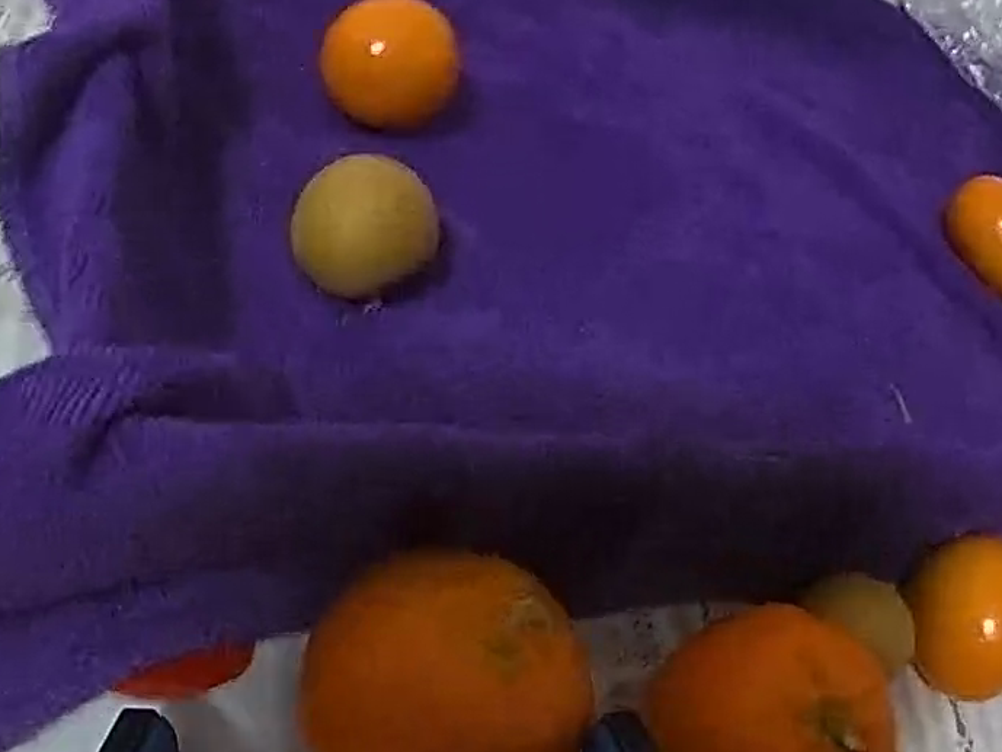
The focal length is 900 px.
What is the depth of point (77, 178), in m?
0.128
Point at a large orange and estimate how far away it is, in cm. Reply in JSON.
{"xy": [444, 688], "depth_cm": 10.8}
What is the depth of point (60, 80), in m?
0.134
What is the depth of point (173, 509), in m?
0.107
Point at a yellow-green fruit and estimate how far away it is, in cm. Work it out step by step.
Location: (367, 224)
Endpoints: (297, 267), (427, 186)
Size in pixels = √((427 − 297)² + (267 − 186)²) = 153 px
Real size ≈ 2.8 cm
Depth = focal length × real size ÷ size in pixels = 900 × 2.8 ÷ 153 = 16.5 cm
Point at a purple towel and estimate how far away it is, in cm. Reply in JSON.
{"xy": [614, 307], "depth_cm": 18.2}
